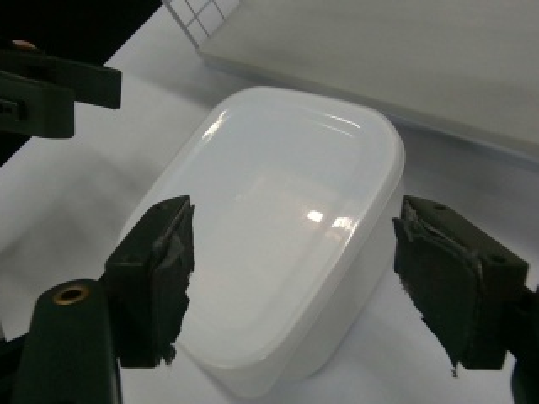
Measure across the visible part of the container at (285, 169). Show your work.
True span ≈ 12.4 cm
Opposite edges: (183, 348), (364, 107)
Apparent span = sqrt((364 - 183)^2 + (348 - 107)^2) = 301 px
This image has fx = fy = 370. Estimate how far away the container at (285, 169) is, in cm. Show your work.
Depth = focal length * true span / apparent span = 370 * 12.4 / 301 = 15.2 cm
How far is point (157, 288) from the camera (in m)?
0.069
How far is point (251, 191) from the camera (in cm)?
16.6
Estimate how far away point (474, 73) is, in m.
0.202
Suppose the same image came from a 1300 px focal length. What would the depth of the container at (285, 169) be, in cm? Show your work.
Depth = focal length * true span / apparent span = 1300 * 12.4 / 301 = 53.6 cm
